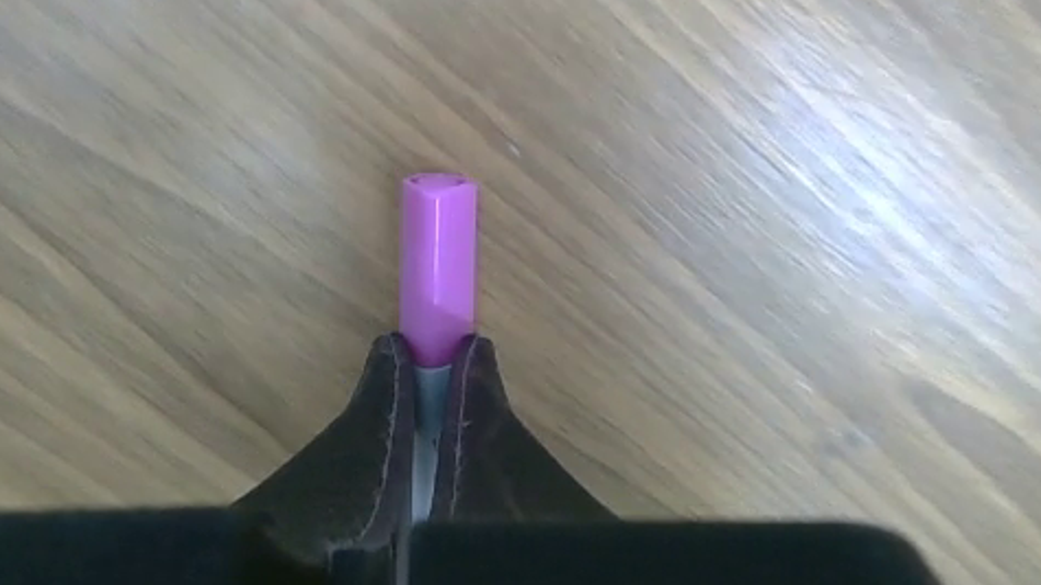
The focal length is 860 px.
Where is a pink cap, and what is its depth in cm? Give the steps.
Location: (437, 204)
Opposite edges: (402, 270), (474, 271)
Size in pixels = sqrt((474 - 402)^2 + (271 - 270)^2) = 72 px
Real size ≈ 1.2 cm
Depth = focal length * real size / size in pixels = 860 * 1.2 / 72 = 14.3 cm
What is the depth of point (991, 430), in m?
0.16
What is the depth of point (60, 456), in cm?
16.0
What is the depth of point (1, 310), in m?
0.15
